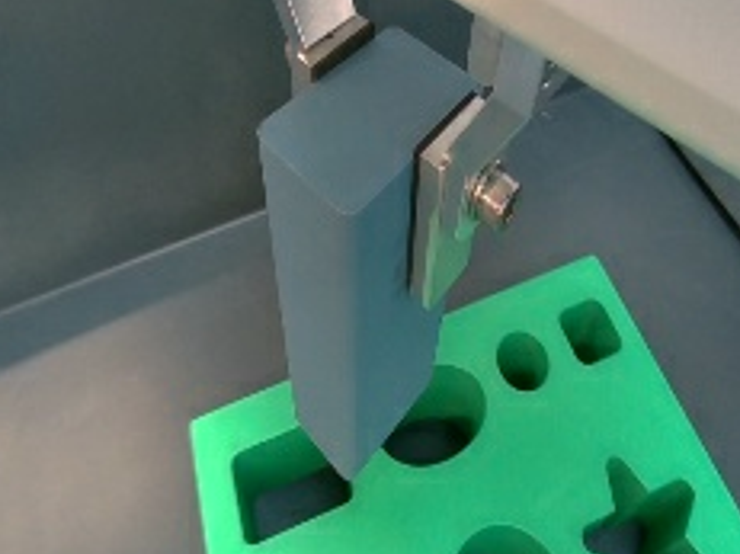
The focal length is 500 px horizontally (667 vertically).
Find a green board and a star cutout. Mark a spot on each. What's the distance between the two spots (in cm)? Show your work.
Green board: pixel (562, 433), depth ≈ 24.0 cm
Star cutout: pixel (645, 533), depth ≈ 25.8 cm
Gap across the image ≈ 6.6 cm
Depth gap = 25.8 - 24.0 = 1.8 cm
Distance = sqrt(gap across the image^2 + depth gap^2) = sqrt(6.6^2 + 1.8^2) = 6.8 cm
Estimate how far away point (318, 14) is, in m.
0.12
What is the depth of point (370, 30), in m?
0.13
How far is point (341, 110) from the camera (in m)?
0.12
